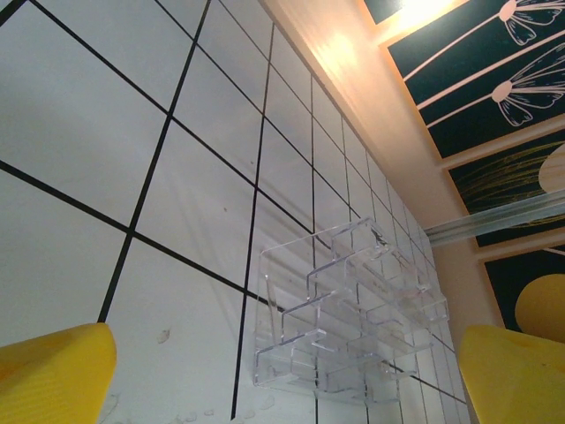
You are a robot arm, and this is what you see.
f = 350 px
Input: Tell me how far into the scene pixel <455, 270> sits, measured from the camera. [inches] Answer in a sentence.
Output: Measured from the camera, pixel <455, 270> is 36 inches away.
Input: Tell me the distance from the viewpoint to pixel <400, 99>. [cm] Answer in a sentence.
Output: The z-distance from the camera to pixel <400, 99> is 63 centimeters.
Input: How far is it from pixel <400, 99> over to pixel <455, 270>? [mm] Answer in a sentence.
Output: The direct distance between pixel <400, 99> and pixel <455, 270> works out to 512 millimeters.
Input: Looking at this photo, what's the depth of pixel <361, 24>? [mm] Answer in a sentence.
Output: Relative to the camera, pixel <361, 24> sits at a depth of 524 millimeters.
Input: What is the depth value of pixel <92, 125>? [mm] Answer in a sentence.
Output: In this image, the depth of pixel <92, 125> is roughly 197 millimeters.
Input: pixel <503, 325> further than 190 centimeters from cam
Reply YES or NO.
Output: NO
